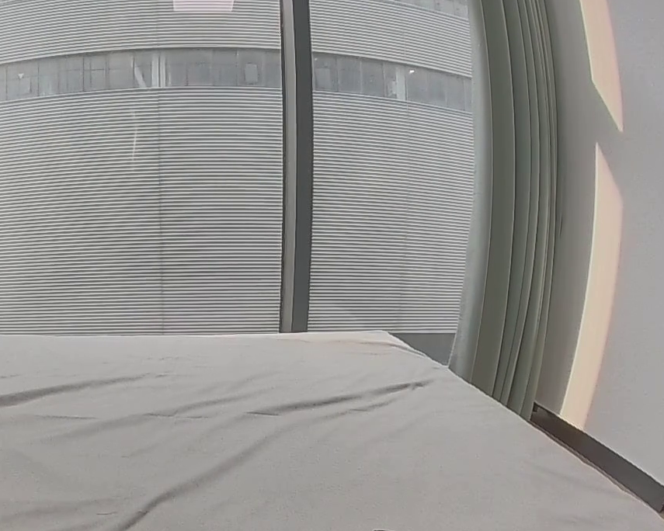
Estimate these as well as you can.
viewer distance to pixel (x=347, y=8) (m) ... 1.58
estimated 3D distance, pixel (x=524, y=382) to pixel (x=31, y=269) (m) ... 2.10
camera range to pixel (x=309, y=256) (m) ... 1.54
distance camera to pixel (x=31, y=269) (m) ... 1.27
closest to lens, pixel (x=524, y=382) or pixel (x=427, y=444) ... pixel (x=427, y=444)
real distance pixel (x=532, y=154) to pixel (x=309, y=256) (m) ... 1.02
